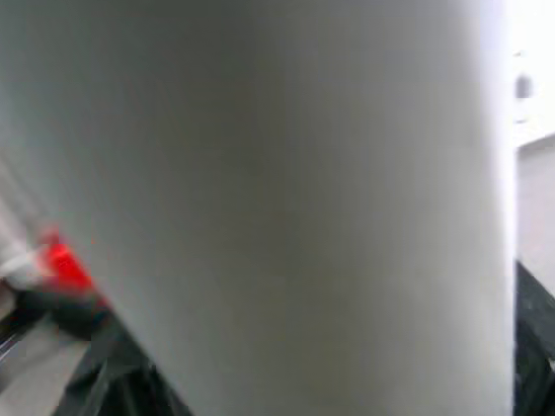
- Give the depth of the spot at <533, 307> relative to the camera.
- 0.062 m.
- How far into the scene is the spot at <399, 256>, counting from the camera?
- 0.046 m.
- What's the as-the-crow-flies distance from the spot at <399, 256> to the spot at <299, 112>?
- 0.020 m.
